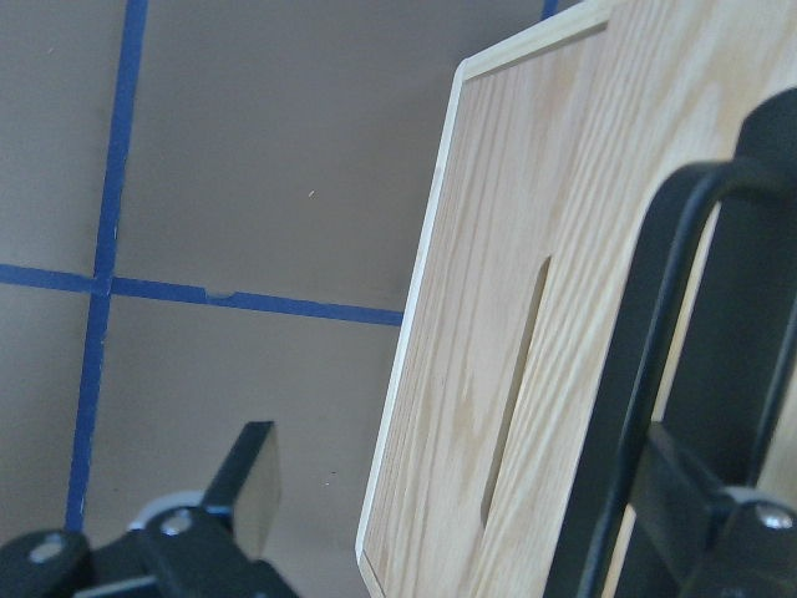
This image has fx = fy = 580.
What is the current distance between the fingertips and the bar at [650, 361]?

2.2 inches

